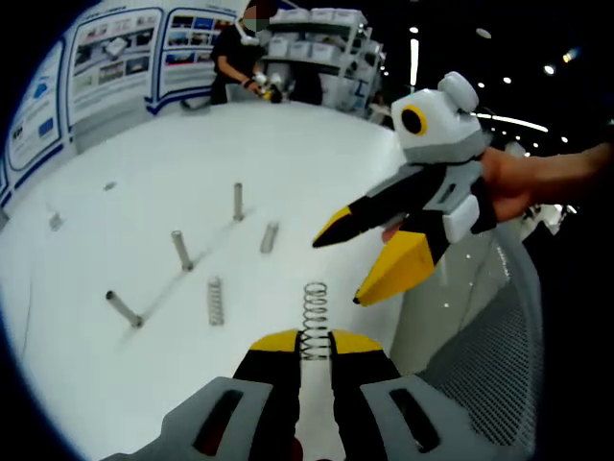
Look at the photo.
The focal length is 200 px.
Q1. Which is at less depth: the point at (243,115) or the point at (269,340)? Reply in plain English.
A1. The point at (269,340), I think.

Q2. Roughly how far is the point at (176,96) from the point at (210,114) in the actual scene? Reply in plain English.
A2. Approximately 150.0 centimetres.

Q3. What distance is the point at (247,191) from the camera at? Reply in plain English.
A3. I'd say 35.0 centimetres.

